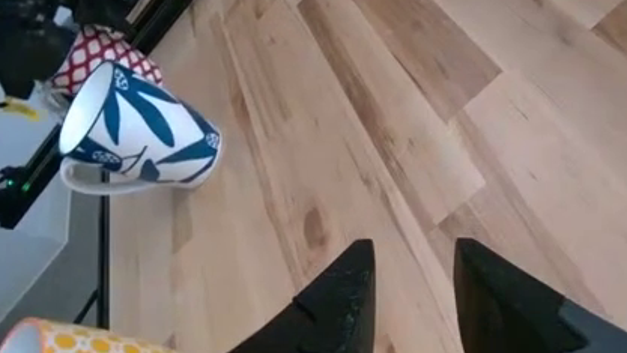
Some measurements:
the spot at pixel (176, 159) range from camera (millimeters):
420
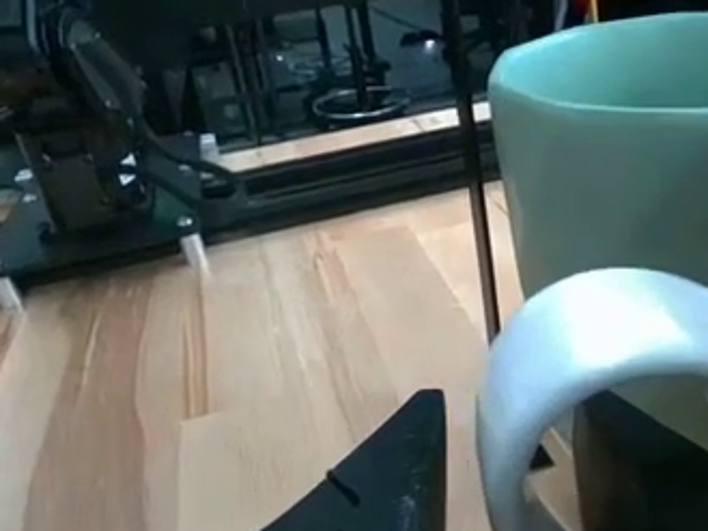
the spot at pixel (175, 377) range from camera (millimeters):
329
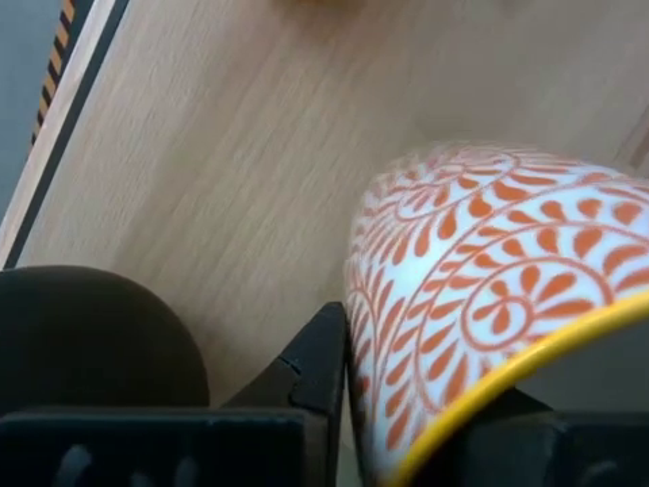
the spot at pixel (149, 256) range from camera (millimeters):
184
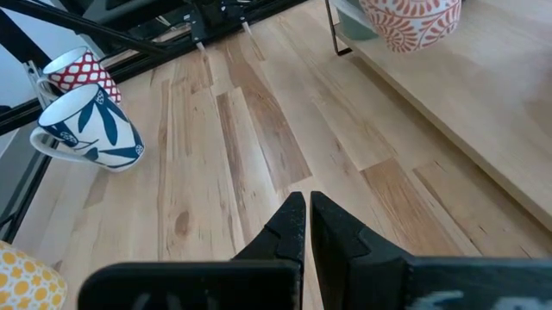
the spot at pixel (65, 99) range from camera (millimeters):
364
